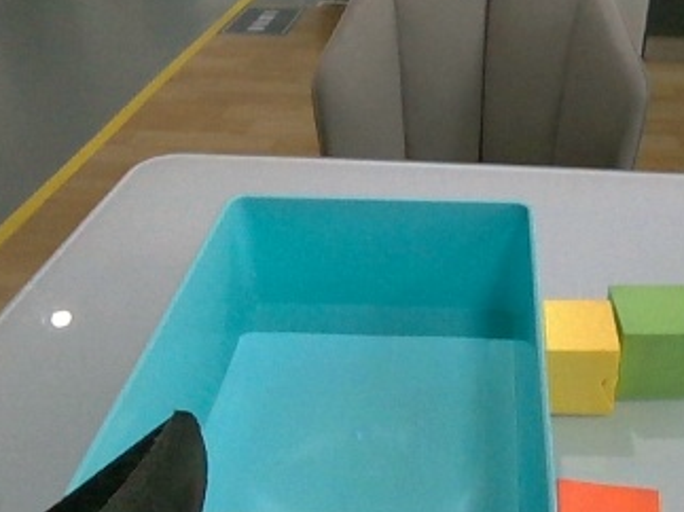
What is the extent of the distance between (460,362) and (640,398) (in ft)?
0.44

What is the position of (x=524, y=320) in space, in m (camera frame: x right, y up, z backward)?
(0.133, -0.047, -0.605)

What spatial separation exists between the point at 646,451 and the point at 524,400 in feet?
0.29

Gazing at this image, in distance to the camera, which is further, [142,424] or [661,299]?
[661,299]

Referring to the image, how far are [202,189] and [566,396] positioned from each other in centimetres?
51.1

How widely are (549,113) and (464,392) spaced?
1.688ft

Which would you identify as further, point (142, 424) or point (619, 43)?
point (619, 43)

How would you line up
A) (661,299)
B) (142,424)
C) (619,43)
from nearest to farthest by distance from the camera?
(142,424)
(661,299)
(619,43)

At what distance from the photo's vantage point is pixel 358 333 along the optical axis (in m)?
0.67

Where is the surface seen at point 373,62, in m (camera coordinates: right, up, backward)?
(0.040, 0.229, -1.010)

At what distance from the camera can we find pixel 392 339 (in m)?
0.66

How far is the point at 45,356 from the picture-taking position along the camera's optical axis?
0.69m

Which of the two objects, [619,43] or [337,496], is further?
[619,43]

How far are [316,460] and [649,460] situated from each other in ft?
0.72

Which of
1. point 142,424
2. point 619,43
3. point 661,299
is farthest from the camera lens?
point 619,43

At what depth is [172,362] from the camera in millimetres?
538

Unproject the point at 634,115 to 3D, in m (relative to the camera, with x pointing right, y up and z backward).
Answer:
(0.345, 0.166, -0.964)

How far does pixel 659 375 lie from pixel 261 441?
0.910 ft

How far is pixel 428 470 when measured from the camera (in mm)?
537

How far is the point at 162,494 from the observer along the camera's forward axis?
91 millimetres

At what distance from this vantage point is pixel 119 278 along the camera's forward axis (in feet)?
2.55

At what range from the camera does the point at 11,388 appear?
25.75 inches

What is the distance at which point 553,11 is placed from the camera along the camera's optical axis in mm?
969
